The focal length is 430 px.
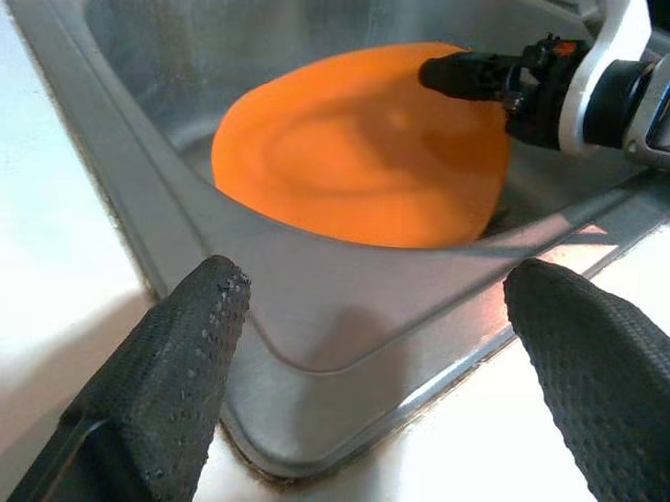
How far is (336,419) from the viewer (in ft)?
0.375

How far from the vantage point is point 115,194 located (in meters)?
0.161

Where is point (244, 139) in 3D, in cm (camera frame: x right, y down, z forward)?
(-7.1, -8.8, 32.0)

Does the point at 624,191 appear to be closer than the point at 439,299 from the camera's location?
No

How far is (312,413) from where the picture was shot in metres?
0.115

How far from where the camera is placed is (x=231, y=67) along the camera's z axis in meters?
0.436

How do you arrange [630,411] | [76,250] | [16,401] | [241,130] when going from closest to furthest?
[630,411] < [16,401] < [76,250] < [241,130]

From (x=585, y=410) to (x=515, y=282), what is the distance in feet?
0.110

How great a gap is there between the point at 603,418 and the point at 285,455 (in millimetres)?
73

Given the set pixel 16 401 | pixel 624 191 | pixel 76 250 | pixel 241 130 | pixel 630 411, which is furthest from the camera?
pixel 241 130

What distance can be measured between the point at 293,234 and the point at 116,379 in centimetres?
10.8

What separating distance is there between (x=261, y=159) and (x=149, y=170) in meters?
0.144

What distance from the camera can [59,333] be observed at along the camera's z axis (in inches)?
4.96

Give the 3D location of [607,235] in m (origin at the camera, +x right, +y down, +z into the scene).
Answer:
(0.123, -0.009, 0.190)

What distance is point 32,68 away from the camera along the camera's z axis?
216 millimetres

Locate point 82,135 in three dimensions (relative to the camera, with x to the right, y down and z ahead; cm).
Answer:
(-11.3, -5.3, 18.6)

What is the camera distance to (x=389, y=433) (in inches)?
4.67

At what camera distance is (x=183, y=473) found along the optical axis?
0.067 m

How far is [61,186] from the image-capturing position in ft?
0.541

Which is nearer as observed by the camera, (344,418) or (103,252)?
(344,418)

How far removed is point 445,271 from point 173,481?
120mm

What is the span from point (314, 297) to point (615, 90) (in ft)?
0.608

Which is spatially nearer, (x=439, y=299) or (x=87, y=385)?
(x=87, y=385)
